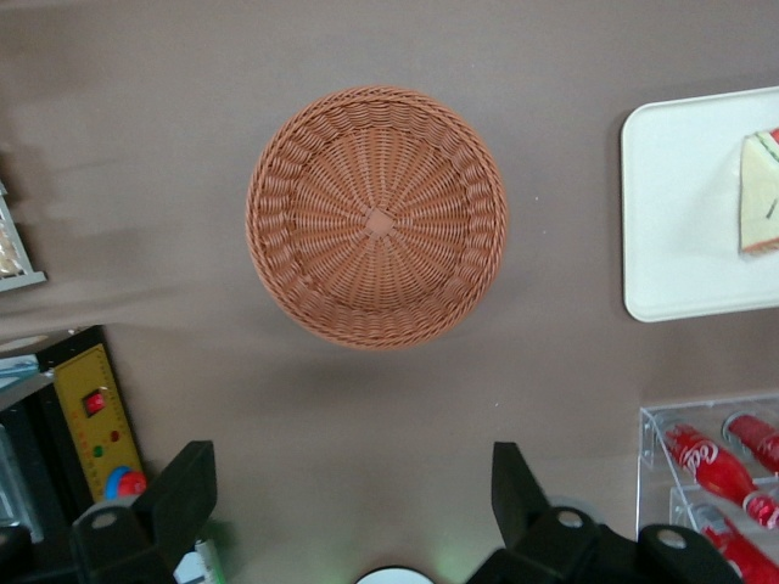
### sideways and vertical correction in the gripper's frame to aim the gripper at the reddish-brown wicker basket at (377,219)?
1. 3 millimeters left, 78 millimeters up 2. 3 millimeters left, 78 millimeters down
1

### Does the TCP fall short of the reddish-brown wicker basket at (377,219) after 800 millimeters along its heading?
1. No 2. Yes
1

